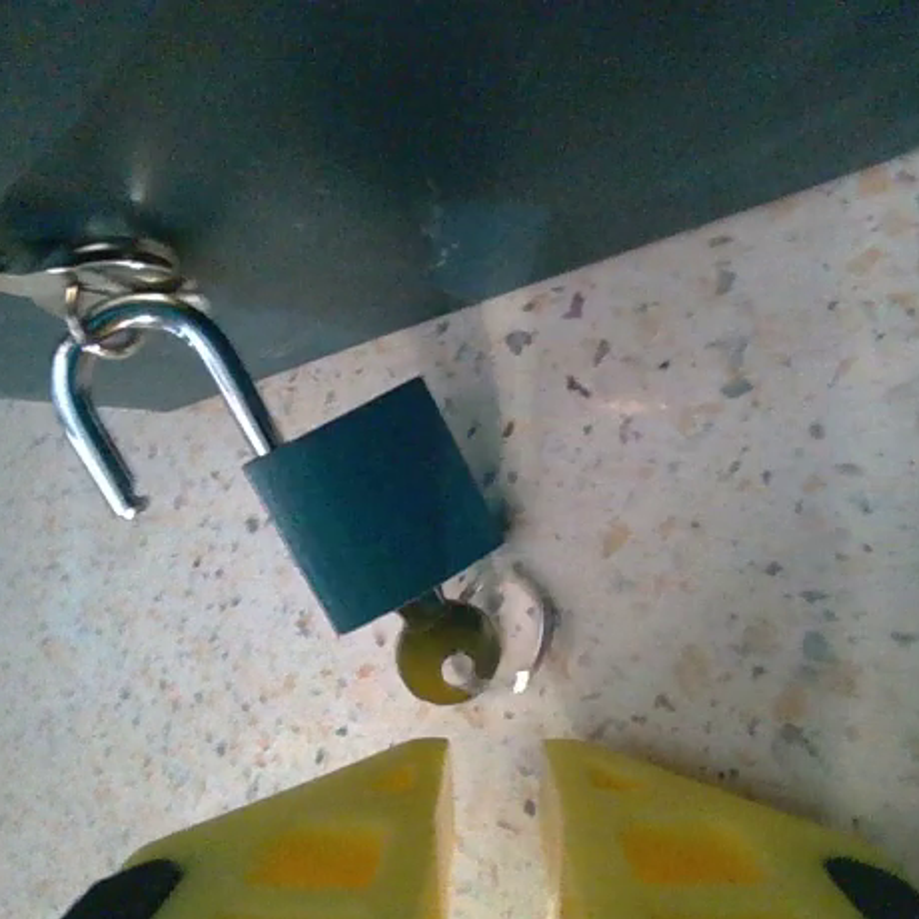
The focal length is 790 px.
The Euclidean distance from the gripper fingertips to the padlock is 35 mm.
